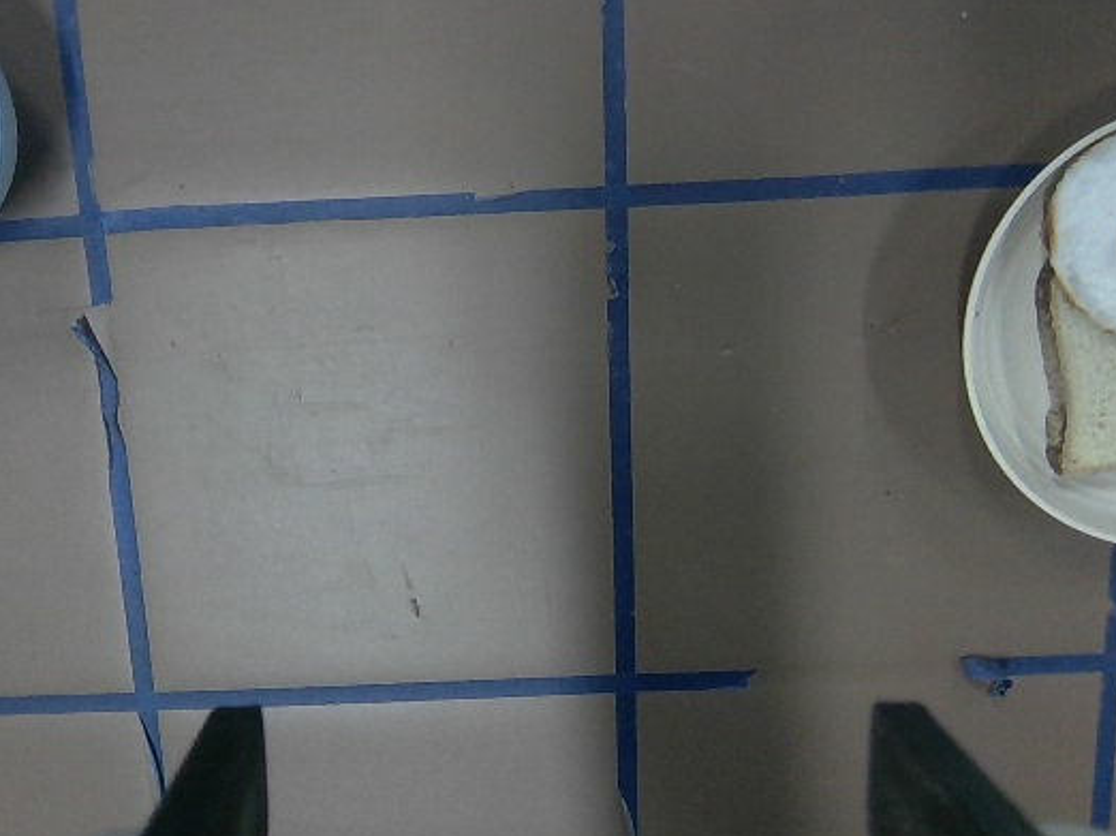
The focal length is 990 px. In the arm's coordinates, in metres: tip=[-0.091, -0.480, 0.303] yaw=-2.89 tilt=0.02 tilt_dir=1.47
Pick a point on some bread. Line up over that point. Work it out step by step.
Bread: at (1102, 370)
Going straight down, the gripper lands at: (518, 406)
Offset right in the image ≈ 0.260 m
Offset up in the image ≈ 0.015 m
Image right, in the arm's axes = (cos(yaw), sin(yaw)) = (cos(-2.89), sin(-2.89)) = (-0.969, -0.249)
Image up, in the arm's axes = (-sin(yaw), cos(yaw)) = (0.249, -0.969)
Move = offset right × image right + offset up × image up = 0.260 × (-0.969, -0.249) + 0.015 × (0.249, -0.969) = (-0.248, -0.079) m
New position = tip + move = (-0.091, -0.480) + (-0.248, -0.079) = (-0.339, -0.559) m
Length of the move = √((-0.248)² + (-0.079)²) = 0.260 m
Lined up to begin with (within 0.02 m)? 0.260 ≥ 0.02, so no
